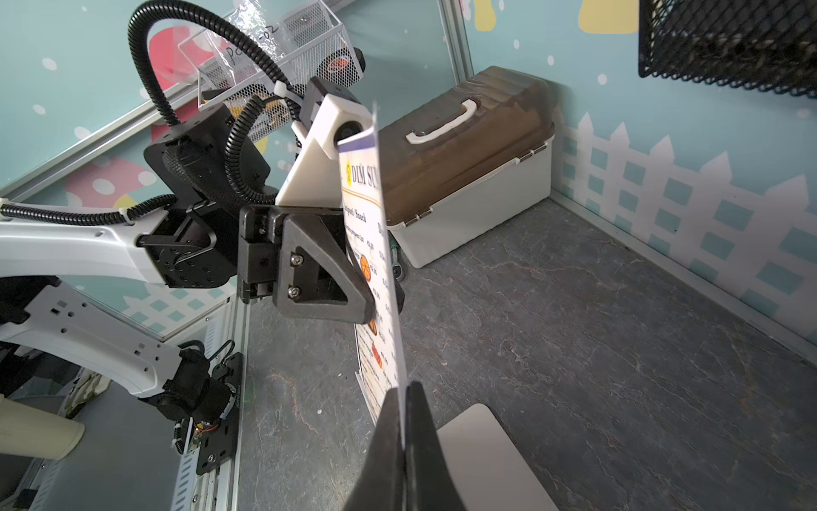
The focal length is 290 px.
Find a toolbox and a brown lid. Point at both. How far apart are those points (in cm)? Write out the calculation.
Toolbox: pixel (466, 151), depth ≈ 46.7 cm
Brown lid: pixel (427, 169), depth ≈ 46.3 cm
Offset across the image ≈ 7.1 cm
Depth offset = 46.7 - 46.3 = 0.4 cm
Distance = √(offset across the image² + depth offset²) = √(7.1² + 0.4²) = 7.1 cm
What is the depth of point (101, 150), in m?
0.512
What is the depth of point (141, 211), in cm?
27.4
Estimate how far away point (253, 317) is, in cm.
69.3
